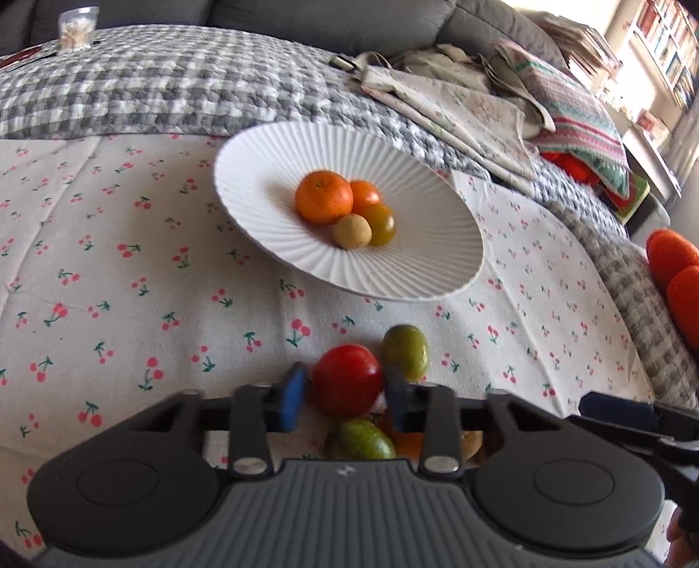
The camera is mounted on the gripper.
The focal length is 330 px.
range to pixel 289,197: 24.5 cm
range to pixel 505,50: 52.7 cm
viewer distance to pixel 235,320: 17.7 cm
